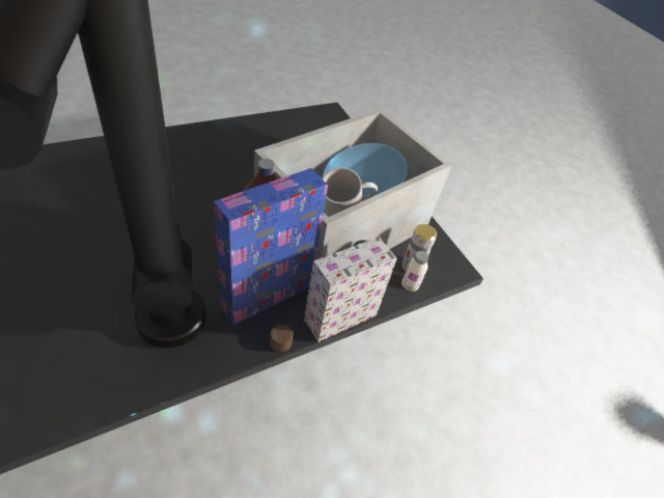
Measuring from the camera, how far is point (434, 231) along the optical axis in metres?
1.089

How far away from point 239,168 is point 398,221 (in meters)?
0.490

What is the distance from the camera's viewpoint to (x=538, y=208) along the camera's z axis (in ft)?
7.919

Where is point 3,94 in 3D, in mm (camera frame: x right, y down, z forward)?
(-322, -152, 490)

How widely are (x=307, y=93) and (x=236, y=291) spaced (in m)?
2.130

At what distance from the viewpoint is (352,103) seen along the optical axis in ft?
9.245

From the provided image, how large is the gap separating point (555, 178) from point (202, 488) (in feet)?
7.536

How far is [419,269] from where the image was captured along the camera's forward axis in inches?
42.48

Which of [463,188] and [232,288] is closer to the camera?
[232,288]

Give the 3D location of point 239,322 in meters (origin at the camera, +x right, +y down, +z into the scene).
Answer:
(-0.195, 0.154, 1.019)

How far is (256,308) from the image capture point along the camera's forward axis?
3.363 ft

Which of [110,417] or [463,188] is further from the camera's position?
[463,188]

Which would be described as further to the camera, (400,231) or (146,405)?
(400,231)

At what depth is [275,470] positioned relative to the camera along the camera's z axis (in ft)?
4.692

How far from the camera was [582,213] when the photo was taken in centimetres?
243.5

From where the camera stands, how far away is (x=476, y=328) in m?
1.862

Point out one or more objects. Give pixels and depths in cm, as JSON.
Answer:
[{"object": "mug", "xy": [344, 190], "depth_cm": 110.6}, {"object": "can", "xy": [419, 243], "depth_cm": 108.6}, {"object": "box", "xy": [268, 242], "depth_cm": 88.5}, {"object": "bottle", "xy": [415, 271], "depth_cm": 108.3}]

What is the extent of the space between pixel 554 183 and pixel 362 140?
1.750 metres
